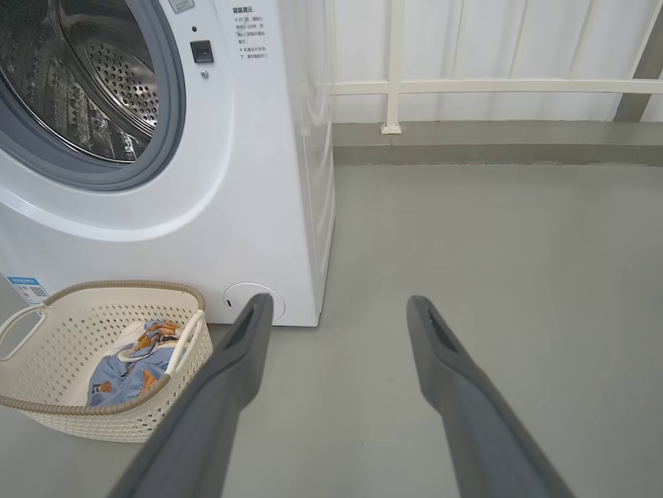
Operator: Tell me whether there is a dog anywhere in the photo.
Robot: No, there isn't.
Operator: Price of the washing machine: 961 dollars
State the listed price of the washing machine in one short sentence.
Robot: The washing machine is priced at 961 dollars.
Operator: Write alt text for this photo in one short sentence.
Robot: A gripper faces a front-loading washing machine with a laundry basket on the floor beside it.
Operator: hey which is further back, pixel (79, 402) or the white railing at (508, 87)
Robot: The white railing at (508, 87)
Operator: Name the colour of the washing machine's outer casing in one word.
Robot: White
